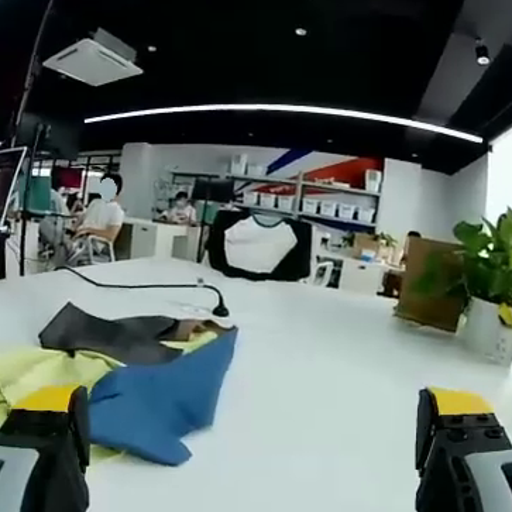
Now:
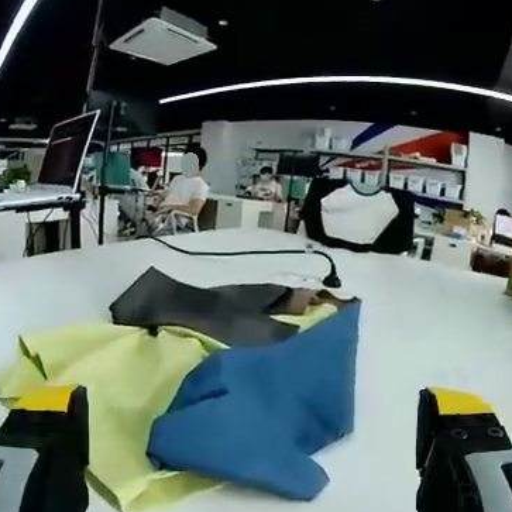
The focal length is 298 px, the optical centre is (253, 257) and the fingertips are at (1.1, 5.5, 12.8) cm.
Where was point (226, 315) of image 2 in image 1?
[125, 342]
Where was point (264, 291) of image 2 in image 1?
[157, 322]
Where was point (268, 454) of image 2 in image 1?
[147, 434]
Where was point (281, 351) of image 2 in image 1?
[166, 369]
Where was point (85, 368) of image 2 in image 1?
[27, 382]
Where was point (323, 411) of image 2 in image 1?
[191, 410]
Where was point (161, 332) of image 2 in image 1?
[77, 354]
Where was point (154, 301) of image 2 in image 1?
[71, 331]
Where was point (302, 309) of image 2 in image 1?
[187, 336]
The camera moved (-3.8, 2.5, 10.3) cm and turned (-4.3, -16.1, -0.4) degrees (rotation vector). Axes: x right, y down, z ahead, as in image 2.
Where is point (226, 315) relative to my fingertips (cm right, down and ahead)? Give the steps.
In image 1: (125, 342)
Lens distortion: too large to triangulate
Depth: about 33.3 cm
Right of the camera = (x - centre x) * depth / focal length = (226 - 253) * 33.3 / 298 = -3.0 cm
Down from the camera = (y - centre y) * depth / focal length = (315 - 257) * 33.3 / 298 = 6.5 cm
Offset = (right, down, depth) - fingertips = (-3.0, 6.5, 33.3) - (1.1, 5.5, 12.8) = (-4.1, 1.0, 20.5) cm
Between the fingers? no
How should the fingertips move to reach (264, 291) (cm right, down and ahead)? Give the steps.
In image 1: (157, 322)
Lens distortion: too large to triangulate
Depth: about 39.2 cm
Right of the camera = (x - centre x) * depth / focal length = (264 - 253) * 39.2 / 298 = 1.4 cm
Down from the camera = (y - centre y) * depth / focal length = (291 - 257) * 39.2 / 298 = 4.5 cm
Offset = (right, down, depth) - fingertips = (1.4, 4.5, 39.2) - (1.1, 5.5, 12.8) = (0.3, -1.0, 26.4) cm
Between the fingers? no
